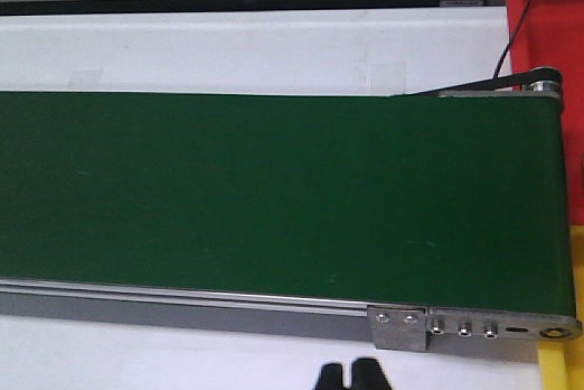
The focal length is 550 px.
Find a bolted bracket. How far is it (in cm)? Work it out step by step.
Pixel: (397, 325)
Opposite edges: (371, 328), (425, 328)
Size in pixels = 425 - 371 = 54 px
Actual size: about 3.3 cm
Depth = focal length * actual size / size in pixels = 550 * 3.3 / 54 = 33.6 cm
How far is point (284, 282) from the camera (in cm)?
32.0
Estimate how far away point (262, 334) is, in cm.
38.4
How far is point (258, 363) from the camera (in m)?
0.375
